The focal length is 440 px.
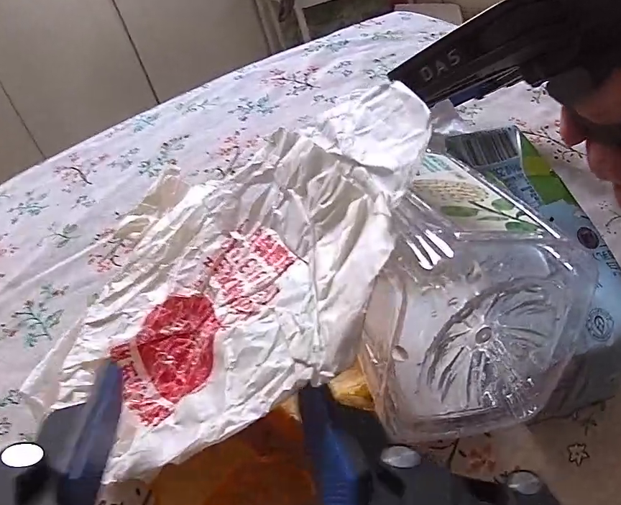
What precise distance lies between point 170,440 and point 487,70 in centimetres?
16.9

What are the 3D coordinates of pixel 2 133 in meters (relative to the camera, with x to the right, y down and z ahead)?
(-0.816, -0.337, 0.960)

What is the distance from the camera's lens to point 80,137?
1094mm

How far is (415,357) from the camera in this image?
0.107 metres

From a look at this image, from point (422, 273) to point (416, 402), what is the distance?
0.033 m

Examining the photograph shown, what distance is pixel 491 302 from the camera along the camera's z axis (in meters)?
0.106

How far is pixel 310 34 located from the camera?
1008mm

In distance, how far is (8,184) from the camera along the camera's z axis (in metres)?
0.336

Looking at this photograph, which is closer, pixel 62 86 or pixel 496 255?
pixel 496 255

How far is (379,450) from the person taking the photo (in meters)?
0.082

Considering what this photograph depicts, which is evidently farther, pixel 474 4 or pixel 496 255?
pixel 474 4

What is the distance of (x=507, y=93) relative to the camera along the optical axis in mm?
299

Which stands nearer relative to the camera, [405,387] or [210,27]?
[405,387]

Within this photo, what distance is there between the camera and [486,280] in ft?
0.348

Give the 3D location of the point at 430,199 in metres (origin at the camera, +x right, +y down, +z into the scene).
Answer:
(0.035, -0.015, 0.124)

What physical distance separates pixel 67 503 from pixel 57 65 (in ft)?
3.921

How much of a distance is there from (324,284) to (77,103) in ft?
3.902

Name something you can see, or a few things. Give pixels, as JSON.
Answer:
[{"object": "blue-green carton", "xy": [591, 252]}, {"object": "clear plastic bottle", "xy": [476, 338]}]
